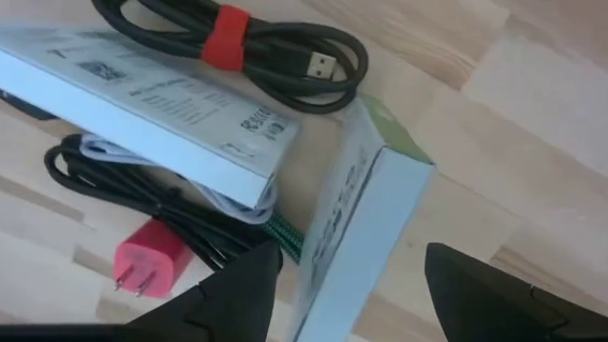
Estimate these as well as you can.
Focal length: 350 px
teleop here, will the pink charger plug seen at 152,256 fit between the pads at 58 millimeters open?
yes
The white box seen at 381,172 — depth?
Roughly 88 millimeters from the viewpoint.
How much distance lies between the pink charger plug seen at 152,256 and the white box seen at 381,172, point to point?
Looks like 161 millimeters.
